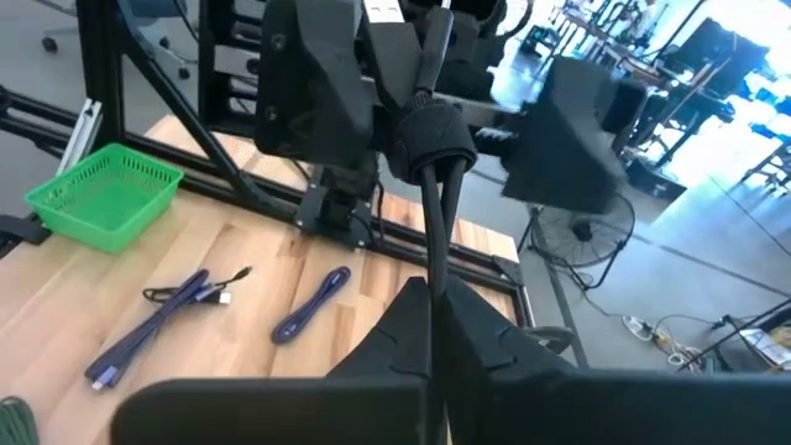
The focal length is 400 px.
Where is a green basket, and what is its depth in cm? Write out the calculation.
Location: (100, 203)
Edges: (62, 233), (147, 156)
Size in pixels = √((147 − 62)² + (233 − 156)²) = 115 px
Real size ≈ 15.3 cm
Depth = focal length × real size / size in pixels = 400 × 15.3 / 115 = 53.2 cm
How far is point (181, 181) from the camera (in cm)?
63.4
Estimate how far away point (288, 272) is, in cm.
60.6
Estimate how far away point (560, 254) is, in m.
2.33
